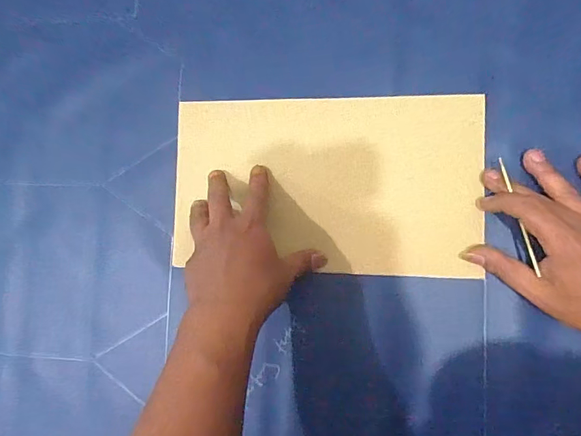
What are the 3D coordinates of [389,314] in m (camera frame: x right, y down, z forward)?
(0.092, 0.090, 0.397)

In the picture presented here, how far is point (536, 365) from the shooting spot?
37.7cm

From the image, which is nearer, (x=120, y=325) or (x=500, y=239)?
(x=500, y=239)

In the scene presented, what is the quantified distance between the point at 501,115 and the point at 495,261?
0.140 meters

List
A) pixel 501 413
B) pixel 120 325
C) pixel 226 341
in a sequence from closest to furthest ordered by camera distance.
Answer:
pixel 226 341
pixel 501 413
pixel 120 325

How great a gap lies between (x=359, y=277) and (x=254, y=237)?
0.119 metres

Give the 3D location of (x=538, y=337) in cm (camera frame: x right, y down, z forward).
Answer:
(21.9, 10.5, 37.6)

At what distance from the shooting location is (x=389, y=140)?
409 mm

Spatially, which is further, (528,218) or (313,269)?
(313,269)

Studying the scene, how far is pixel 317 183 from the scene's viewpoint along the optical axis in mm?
417

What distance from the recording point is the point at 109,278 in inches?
17.55

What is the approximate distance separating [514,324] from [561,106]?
20.6 cm

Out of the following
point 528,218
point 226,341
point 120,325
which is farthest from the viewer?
point 120,325

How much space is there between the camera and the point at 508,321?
380mm

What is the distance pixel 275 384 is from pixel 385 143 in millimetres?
254

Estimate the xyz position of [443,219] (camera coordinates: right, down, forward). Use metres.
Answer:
(0.143, 0.002, 0.399)

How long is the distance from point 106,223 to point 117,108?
0.398 feet

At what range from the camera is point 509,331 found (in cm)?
38.0

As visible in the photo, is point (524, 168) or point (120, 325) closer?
point (524, 168)

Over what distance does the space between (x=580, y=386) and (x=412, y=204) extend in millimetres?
212

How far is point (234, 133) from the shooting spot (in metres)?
0.435

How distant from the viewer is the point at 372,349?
0.394 m

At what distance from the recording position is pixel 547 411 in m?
0.375
